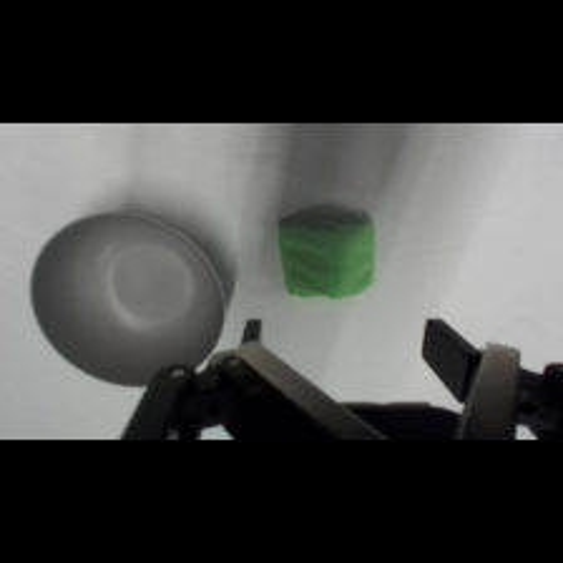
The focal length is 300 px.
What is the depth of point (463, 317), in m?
0.383
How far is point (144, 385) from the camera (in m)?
0.318
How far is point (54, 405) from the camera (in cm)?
38.8
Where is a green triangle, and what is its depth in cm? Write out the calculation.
Location: (327, 252)
Edges: (280, 252), (373, 252)
Size in the image = 373 - 280 = 93 px
True size ≈ 9.8 cm
Depth = focal length × true size / size in the image = 300 × 9.8 / 93 = 31.6 cm
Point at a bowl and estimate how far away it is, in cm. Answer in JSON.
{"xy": [126, 295], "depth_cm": 34.4}
